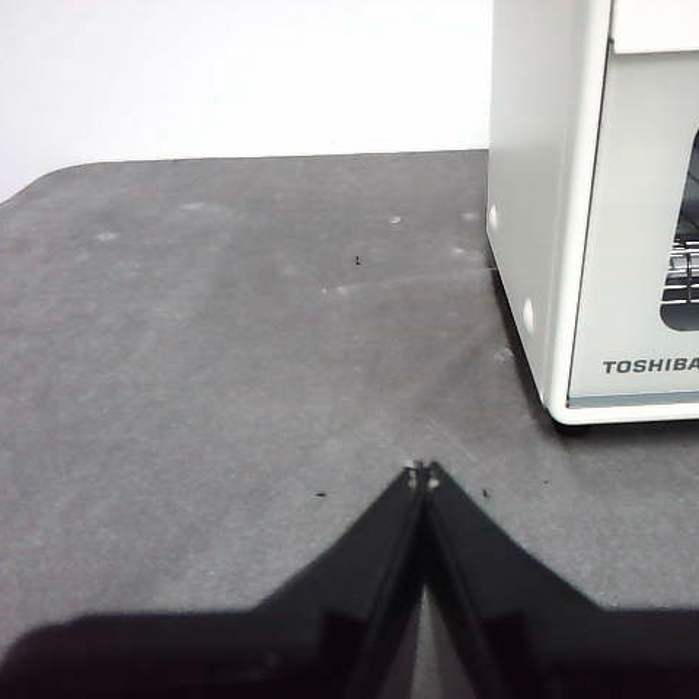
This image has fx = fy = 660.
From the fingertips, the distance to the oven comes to 17.3 centimetres.
